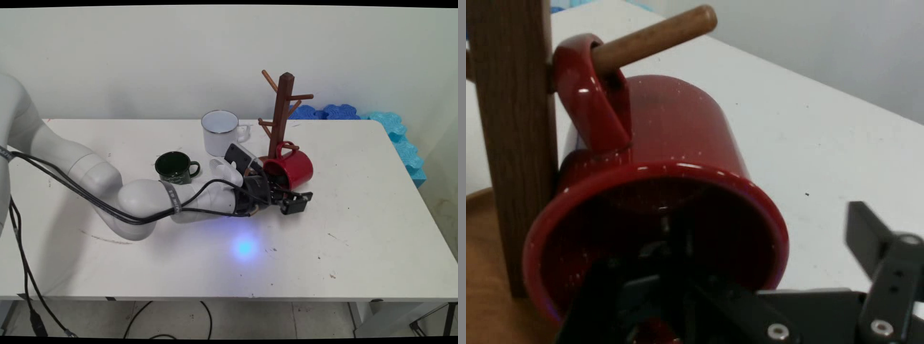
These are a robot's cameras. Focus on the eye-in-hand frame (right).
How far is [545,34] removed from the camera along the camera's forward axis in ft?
0.47

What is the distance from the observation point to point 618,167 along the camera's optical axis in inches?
5.76

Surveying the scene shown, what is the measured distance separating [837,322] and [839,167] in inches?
11.95

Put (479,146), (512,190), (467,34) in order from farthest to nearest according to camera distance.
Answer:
(479,146), (512,190), (467,34)

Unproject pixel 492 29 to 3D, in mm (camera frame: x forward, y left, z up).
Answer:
(137, 64, 45)

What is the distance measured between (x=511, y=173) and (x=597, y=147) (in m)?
0.04

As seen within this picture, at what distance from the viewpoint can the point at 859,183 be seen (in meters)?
0.37

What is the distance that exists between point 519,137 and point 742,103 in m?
0.31

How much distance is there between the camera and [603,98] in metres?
0.15

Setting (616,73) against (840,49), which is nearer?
(616,73)

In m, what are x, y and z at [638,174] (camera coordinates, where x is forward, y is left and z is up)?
(0.146, 0.019, -0.001)

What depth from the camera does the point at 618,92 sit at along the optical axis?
18.8 centimetres

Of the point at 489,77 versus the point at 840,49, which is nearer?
the point at 489,77

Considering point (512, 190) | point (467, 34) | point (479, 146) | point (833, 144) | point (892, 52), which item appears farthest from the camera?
point (892, 52)

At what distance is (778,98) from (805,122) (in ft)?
0.16

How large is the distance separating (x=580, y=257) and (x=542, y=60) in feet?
0.30

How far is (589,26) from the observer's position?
0.52 m

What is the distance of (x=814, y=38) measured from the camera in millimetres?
845

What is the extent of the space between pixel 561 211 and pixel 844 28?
0.80 m

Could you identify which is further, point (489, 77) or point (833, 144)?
point (833, 144)

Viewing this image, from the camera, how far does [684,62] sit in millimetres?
494

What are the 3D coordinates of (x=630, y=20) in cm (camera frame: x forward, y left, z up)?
(55.9, 8.4, 19.4)

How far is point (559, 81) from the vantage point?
152 mm
